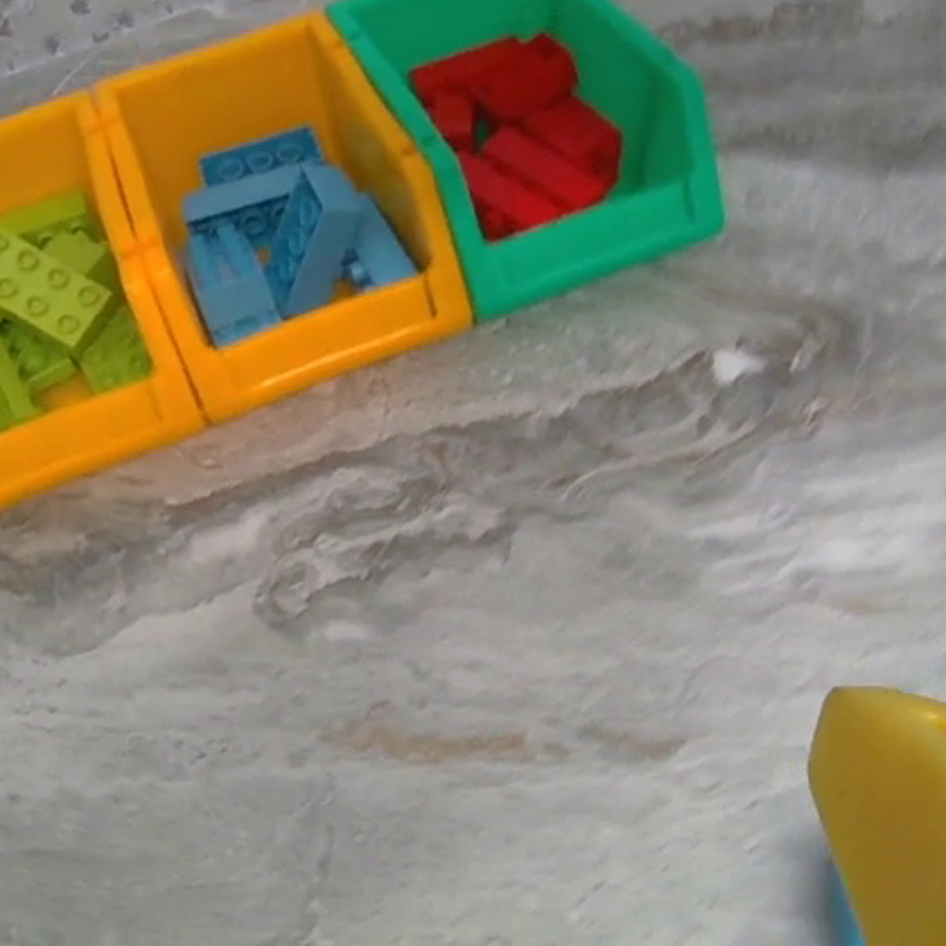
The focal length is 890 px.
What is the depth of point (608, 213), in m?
0.378
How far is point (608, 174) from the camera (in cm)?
43.4
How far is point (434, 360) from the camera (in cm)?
40.5
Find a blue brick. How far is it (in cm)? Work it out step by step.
Pixel: (294, 145)
Endpoints: (200, 169), (316, 142)
Apparent size = sqrt((316 - 200)**2 + (169 - 142)**2) = 119 px
True size ~ 6.3 cm
Depth = focal length * true size / apparent size = 890 * 6.3 / 119 = 47.1 cm
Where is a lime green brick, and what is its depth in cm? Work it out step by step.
Pixel: (16, 278)
Endpoints: (16, 321), (52, 259)
Apparent size = sqrt((52 - 16)**2 + (321 - 259)**2) = 72 px
True size ~ 3.3 cm
Depth = focal length * true size / apparent size = 890 * 3.3 / 72 = 40.8 cm
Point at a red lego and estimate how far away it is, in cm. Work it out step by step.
Pixel: (570, 127)
Endpoints: (541, 109), (619, 159)
Apparent size = sqrt((619 - 541)**2 + (159 - 109)**2) = 93 px
True size ~ 4.6 cm
Depth = focal length * true size / apparent size = 890 * 4.6 / 93 = 44.0 cm
